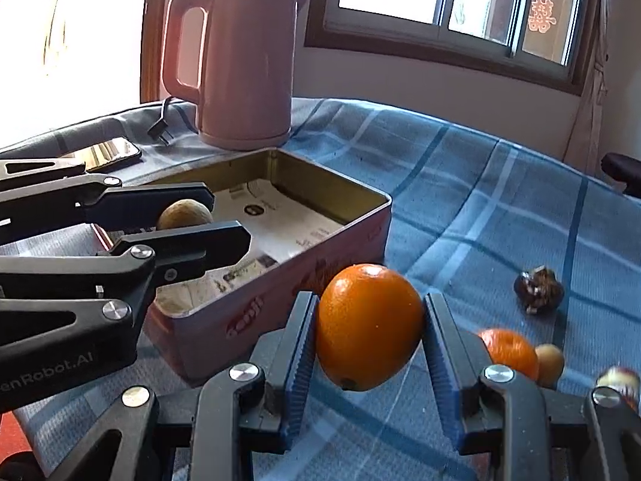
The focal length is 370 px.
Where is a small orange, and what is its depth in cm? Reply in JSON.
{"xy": [371, 312], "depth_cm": 10.0}
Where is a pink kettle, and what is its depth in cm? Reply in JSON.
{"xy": [241, 92], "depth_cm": 44.6}
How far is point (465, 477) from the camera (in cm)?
14.0
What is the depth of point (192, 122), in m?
0.518
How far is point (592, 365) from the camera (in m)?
0.213
